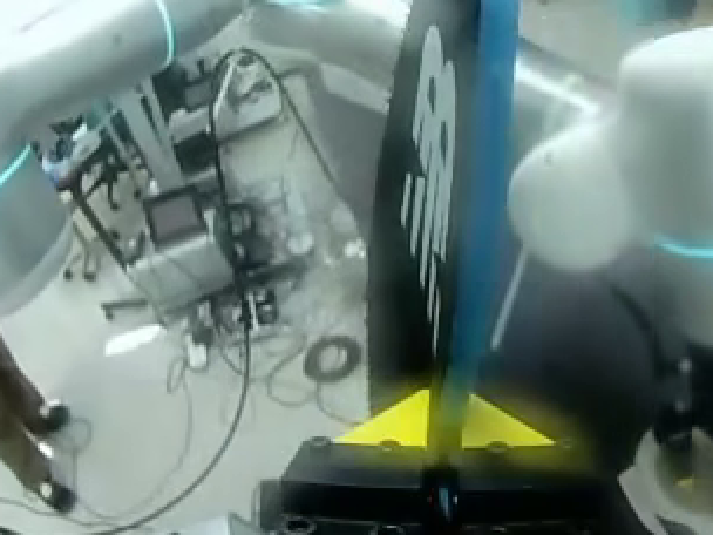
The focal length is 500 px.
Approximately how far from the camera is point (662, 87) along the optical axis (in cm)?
19.7

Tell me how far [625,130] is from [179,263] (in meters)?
1.924

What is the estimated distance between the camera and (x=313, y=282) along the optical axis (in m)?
2.012

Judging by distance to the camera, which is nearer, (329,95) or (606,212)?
(606,212)

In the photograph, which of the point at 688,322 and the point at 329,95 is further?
the point at 329,95

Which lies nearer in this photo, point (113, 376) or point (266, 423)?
point (266, 423)

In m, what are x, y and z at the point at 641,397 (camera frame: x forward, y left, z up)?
(0.506, -0.329, -0.166)

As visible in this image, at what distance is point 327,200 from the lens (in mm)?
2416

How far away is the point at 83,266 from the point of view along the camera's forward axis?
8.754 ft

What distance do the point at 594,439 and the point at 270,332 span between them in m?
1.516

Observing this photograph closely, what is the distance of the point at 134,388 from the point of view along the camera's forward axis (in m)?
1.891

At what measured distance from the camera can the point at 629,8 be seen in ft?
9.745

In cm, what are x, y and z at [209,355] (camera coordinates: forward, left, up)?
(189.6, 58.8, -35.3)

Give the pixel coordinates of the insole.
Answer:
[432,139]

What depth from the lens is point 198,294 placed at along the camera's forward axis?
205.6 centimetres

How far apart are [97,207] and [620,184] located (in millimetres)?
3581

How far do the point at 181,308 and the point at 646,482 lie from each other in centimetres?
198.0

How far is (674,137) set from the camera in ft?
0.662
